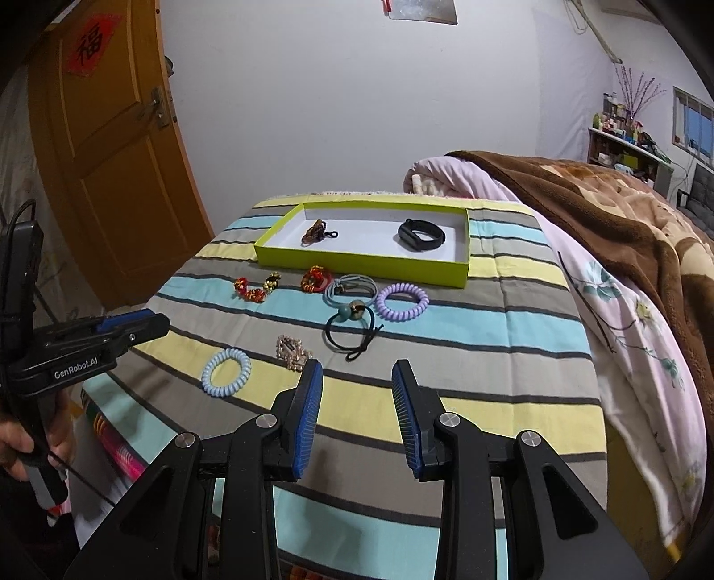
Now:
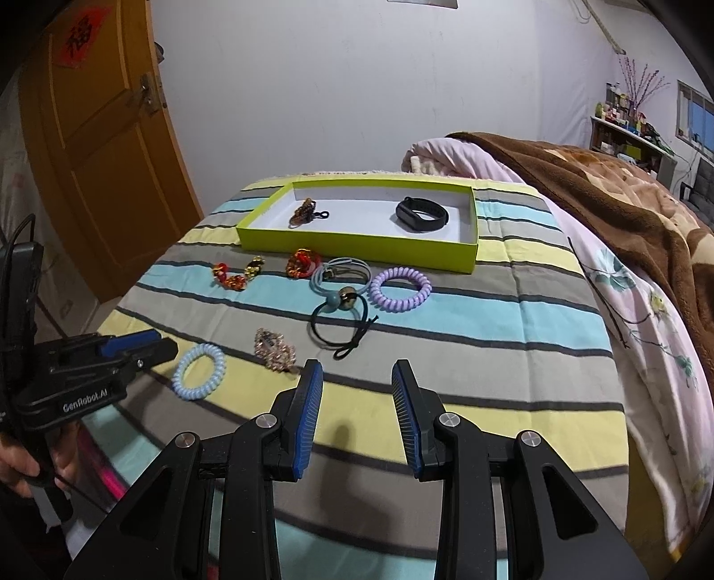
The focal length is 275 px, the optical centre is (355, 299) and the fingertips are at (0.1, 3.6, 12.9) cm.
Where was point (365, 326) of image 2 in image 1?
[372, 333]
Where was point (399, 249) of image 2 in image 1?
[401, 267]
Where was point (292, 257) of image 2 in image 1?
[306, 273]
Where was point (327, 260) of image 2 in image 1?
[338, 277]
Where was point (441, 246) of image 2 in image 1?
[438, 265]
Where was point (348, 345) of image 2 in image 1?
[357, 350]
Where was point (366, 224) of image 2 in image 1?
[371, 243]
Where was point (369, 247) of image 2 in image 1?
[375, 266]
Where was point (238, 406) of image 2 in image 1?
[263, 401]
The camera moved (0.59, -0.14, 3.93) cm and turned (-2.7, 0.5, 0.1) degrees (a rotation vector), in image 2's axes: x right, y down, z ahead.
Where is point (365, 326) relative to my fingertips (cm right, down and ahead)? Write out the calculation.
Match in image 1: (372, 333)
Lens distortion: small
Without the rotation = (372, 333) rotated by (2.7, -0.5, -0.1) degrees = (370, 320)
Shift in y = 320 - 326 = -6 px, too small to triangulate
Depth ≈ 21.4 cm
Right of the camera = (x - centre x) * depth / focal length = (365 - 355) * 21.4 / 275 = 0.8 cm
Down from the camera = (y - centre y) * depth / focal length = (326 - 299) * 21.4 / 275 = 2.1 cm
From the fingertips = (right, down, depth) - fingertips = (0.8, 2.1, 21.4) - (0.1, 3.6, 12.9) = (0.7, -1.5, 8.5) cm
Between the fingers? no
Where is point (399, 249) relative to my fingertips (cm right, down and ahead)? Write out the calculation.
Match in image 1: (401, 267)
Lens distortion: small
Without the rotation = (401, 267) rotated by (2.7, -0.5, -0.1) degrees = (399, 254)
Shift in y = 254 - 249 = 5 px, too small to triangulate
Depth ≈ 25.3 cm
Right of the camera = (x - centre x) * depth / focal length = (399 - 355) * 25.3 / 275 = 4.0 cm
Down from the camera = (y - centre y) * depth / focal length = (249 - 299) * 25.3 / 275 = -4.6 cm
From the fingertips = (right, down, depth) - fingertips = (4.0, -4.6, 25.3) - (0.1, 3.6, 12.9) = (3.9, -8.2, 12.4) cm
Between the fingers? no
